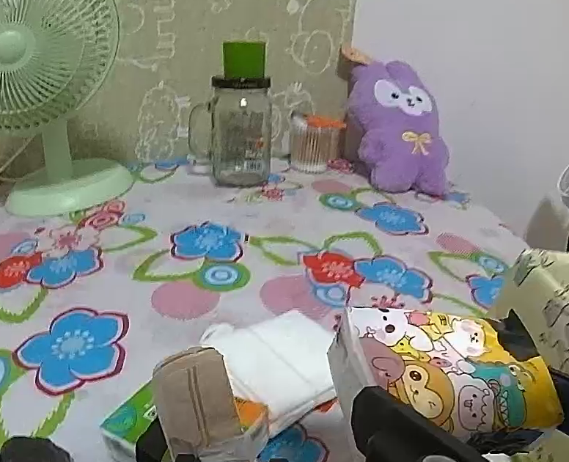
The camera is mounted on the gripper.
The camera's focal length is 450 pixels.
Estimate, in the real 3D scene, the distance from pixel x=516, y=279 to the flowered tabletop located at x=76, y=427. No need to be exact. About 11 inches, straight-line.
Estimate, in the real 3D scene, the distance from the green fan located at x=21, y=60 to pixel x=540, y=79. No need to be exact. About 33 inches, straight-line.
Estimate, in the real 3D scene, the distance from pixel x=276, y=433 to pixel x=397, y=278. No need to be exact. About 8 inches, straight-line.
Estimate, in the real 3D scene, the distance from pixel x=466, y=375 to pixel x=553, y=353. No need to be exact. About 5 inches, straight-line.
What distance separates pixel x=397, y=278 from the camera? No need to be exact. It's roughly 16 inches from the lens.
